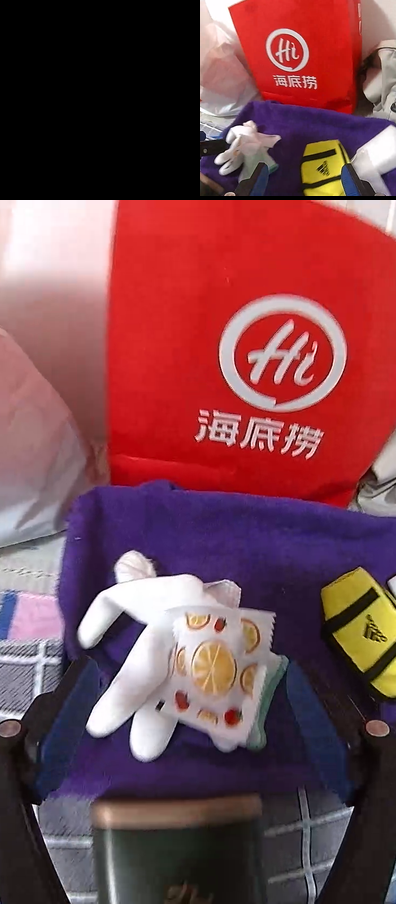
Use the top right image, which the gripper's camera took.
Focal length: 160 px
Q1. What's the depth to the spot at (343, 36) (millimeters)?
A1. About 215 millimeters

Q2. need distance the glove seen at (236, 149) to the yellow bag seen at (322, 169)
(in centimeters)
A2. About 14.4 centimeters

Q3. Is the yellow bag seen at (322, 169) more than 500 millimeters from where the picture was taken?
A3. Nope

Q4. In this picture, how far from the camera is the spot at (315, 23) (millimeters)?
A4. About 219 millimeters

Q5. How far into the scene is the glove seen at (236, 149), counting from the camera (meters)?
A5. About 0.233 meters

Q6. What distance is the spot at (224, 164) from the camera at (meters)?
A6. About 0.253 meters

